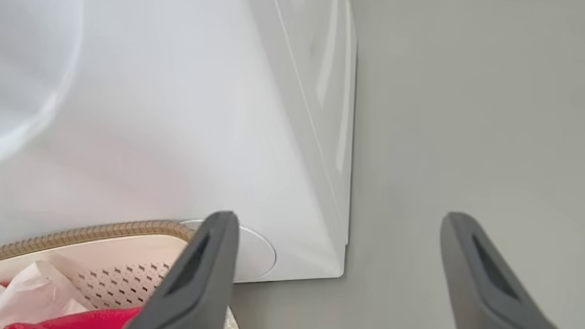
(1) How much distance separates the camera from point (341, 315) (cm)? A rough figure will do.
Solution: 48
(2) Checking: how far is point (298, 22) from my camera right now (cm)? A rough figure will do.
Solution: 39
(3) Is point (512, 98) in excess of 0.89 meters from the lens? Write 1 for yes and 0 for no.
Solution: 0
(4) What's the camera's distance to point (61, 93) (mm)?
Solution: 350
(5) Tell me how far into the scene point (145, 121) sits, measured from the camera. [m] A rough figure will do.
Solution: 0.36
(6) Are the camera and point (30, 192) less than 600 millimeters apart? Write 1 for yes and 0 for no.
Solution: 1
